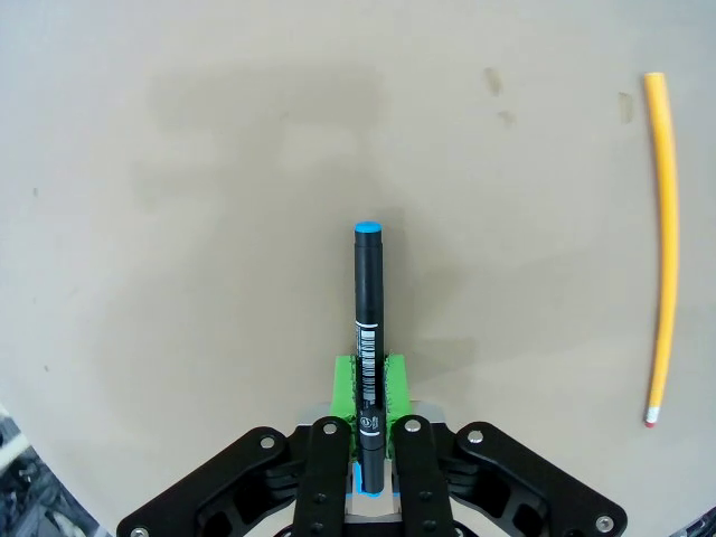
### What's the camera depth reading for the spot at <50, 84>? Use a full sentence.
The distance between the lens and the spot at <50, 84> is 12.1 centimeters.

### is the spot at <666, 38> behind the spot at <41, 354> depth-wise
nope

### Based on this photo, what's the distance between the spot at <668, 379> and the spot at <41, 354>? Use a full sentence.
From the spot at <668, 379> to the spot at <41, 354> it is 34.3 centimeters.

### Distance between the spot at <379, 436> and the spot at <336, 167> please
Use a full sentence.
The 3D distance between the spot at <379, 436> and the spot at <336, 167> comes to 9.2 centimeters.

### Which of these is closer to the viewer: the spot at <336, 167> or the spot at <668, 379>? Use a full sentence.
Out of the spot at <336, 167> and the spot at <668, 379>, closest to the camera is the spot at <336, 167>.

